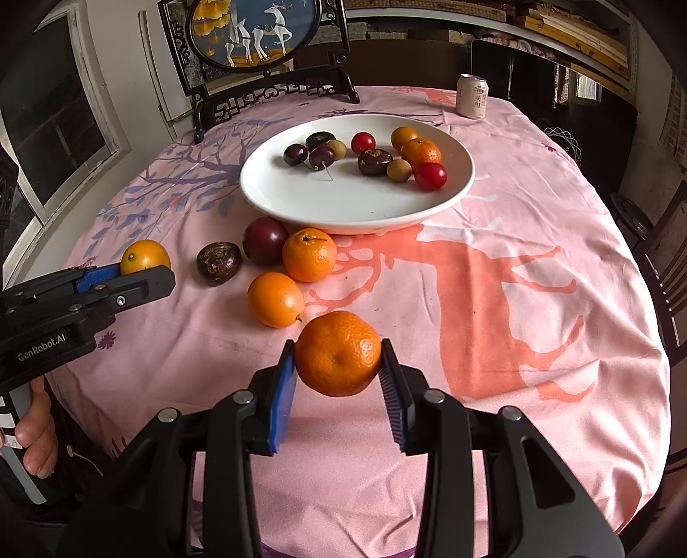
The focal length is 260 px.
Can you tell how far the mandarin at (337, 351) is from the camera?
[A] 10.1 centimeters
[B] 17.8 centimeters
A

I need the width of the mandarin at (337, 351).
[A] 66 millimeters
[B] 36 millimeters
B

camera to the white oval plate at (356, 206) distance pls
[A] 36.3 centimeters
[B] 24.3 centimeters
B

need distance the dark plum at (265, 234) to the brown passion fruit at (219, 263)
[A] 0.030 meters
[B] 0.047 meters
B

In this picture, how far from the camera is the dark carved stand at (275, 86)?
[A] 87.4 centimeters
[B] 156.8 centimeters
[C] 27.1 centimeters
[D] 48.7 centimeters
D

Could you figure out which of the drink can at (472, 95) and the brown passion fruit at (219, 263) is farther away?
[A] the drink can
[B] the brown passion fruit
A

